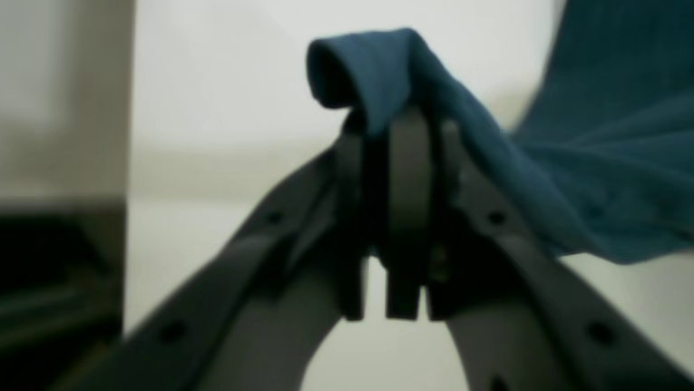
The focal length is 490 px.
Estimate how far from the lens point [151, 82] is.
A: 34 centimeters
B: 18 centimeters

A

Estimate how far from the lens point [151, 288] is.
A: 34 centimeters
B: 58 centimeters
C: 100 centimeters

A

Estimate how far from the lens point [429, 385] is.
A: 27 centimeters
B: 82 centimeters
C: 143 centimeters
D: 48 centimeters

A

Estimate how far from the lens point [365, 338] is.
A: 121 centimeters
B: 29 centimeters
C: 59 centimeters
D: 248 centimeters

B

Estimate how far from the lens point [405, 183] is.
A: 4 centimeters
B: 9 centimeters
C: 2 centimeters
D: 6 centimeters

B

